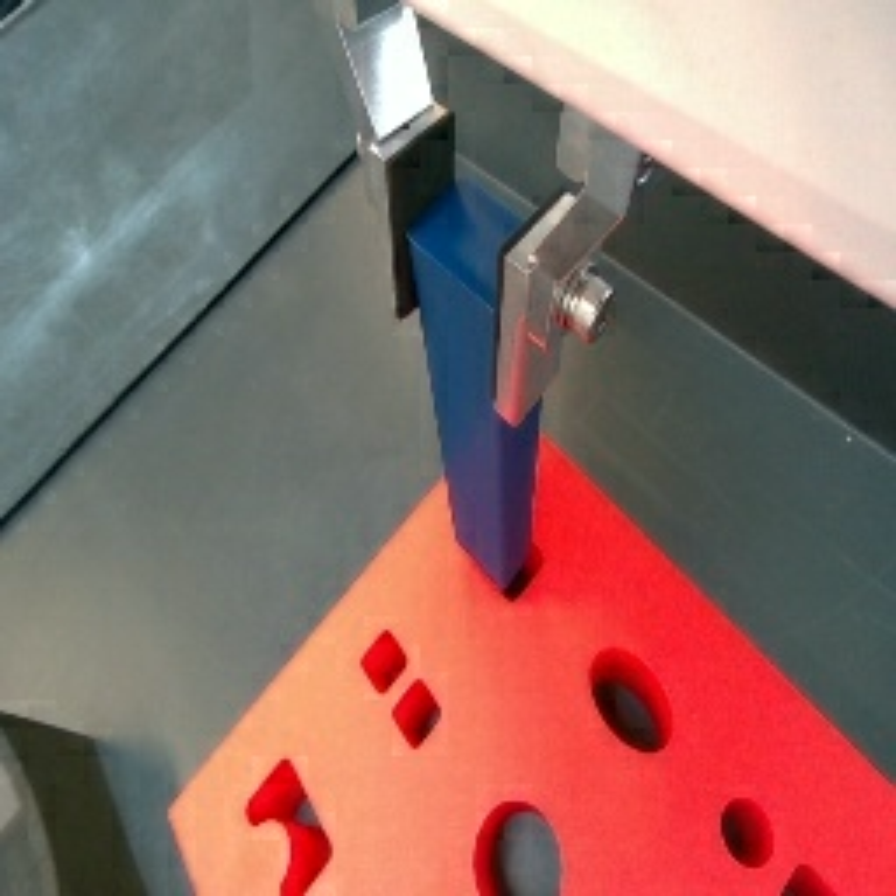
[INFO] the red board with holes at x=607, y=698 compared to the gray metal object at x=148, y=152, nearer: red board with holes
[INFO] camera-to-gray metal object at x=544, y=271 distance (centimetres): 10.6
